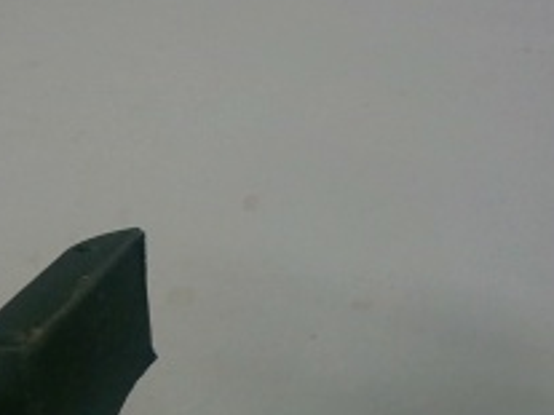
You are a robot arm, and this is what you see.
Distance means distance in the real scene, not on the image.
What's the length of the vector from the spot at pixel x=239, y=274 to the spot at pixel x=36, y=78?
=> The distance separating the spot at pixel x=239, y=274 and the spot at pixel x=36, y=78 is roughly 167 mm.
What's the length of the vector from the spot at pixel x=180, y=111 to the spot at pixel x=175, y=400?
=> The distance separating the spot at pixel x=180, y=111 and the spot at pixel x=175, y=400 is roughly 132 mm.
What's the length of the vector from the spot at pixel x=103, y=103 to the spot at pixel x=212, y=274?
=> The distance separating the spot at pixel x=103, y=103 and the spot at pixel x=212, y=274 is roughly 117 mm.
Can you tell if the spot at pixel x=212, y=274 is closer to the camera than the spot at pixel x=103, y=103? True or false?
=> True
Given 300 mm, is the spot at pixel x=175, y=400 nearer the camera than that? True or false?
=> True
